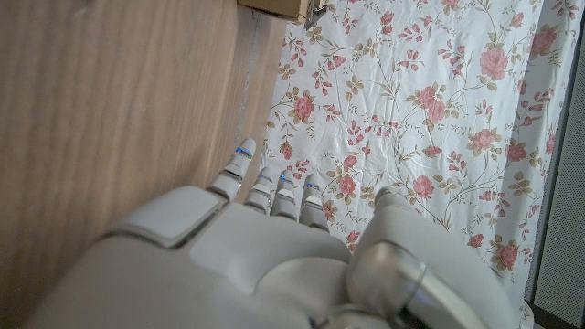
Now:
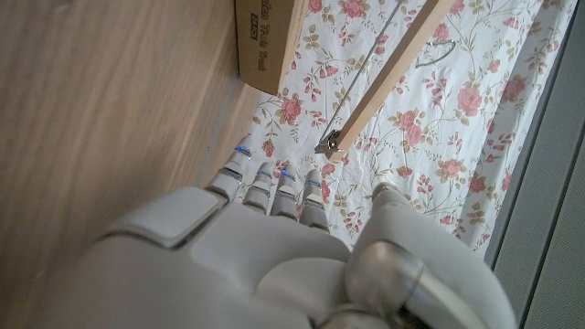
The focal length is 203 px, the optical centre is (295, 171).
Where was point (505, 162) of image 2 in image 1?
[545, 122]
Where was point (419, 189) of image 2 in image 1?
[450, 167]
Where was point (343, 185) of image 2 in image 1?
[367, 175]
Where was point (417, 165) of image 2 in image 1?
[445, 143]
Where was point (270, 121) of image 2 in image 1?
[284, 123]
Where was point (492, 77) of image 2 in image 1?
[516, 32]
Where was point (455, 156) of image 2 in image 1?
[487, 126]
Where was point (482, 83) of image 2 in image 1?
[505, 42]
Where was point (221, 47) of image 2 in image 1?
[233, 50]
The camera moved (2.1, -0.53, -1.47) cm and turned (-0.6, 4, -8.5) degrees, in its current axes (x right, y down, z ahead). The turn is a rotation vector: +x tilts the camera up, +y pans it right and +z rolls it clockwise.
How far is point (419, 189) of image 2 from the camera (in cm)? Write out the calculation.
Same point in image 1: (450, 167)
Lens distortion: small
Without the rotation = (450, 167) rotated by (0.6, -4, 8.5) degrees = (428, 186)
Shift in x = 428 - 419 = 9 px, too small to triangulate
Depth ~ 65.0 cm
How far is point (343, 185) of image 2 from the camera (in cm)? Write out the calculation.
Same point in image 1: (367, 175)
Lens distortion: small
Without the rotation = (367, 175) rotated by (0.6, -4, 8.5) degrees = (350, 182)
Shift in x = 350 - 343 = 7 px, too small to triangulate
Depth ~ 62.9 cm
